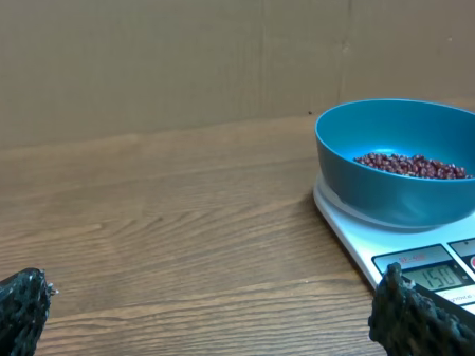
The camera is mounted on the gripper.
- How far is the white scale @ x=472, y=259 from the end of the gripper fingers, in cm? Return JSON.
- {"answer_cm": 29.2}
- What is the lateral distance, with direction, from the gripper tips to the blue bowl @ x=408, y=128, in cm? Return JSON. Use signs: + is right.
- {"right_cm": 22.2}
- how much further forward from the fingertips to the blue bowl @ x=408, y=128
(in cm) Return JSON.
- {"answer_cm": 30.3}
